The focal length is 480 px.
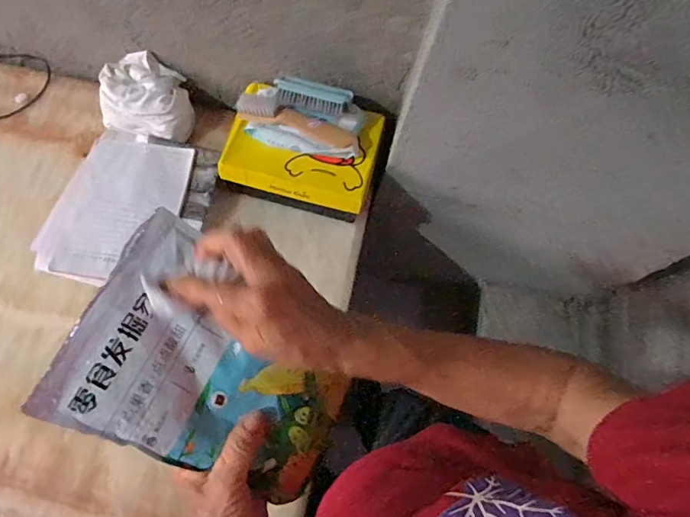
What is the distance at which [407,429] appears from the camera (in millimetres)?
683

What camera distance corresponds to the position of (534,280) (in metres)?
1.15

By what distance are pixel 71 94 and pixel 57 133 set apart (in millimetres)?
93

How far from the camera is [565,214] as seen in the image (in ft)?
2.96

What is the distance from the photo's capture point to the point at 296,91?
78.6 cm

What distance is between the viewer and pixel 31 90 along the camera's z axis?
3.072 ft

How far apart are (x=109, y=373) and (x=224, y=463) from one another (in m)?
0.10

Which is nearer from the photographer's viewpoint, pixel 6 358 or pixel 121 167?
pixel 6 358

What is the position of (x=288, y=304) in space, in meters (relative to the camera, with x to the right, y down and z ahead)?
(-0.040, 0.032, 0.330)

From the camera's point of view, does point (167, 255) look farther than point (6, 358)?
No

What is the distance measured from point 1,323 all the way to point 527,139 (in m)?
0.87

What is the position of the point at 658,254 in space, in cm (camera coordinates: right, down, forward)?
(55.8, -0.7, 90.1)

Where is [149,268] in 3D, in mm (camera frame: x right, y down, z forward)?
(-151, 8, 362)

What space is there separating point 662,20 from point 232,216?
63.1 cm

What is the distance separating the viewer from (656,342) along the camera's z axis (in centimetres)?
108.8

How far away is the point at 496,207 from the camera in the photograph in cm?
97.0

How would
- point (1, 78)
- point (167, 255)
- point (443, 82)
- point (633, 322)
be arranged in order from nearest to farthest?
point (167, 255) → point (443, 82) → point (1, 78) → point (633, 322)

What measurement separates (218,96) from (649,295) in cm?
95.9

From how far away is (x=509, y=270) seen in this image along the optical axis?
1.16 metres

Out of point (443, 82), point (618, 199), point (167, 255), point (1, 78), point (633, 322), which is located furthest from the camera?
point (633, 322)

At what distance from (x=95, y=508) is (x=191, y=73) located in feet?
2.47

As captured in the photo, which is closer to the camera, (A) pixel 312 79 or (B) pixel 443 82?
(B) pixel 443 82

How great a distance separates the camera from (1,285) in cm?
77.1
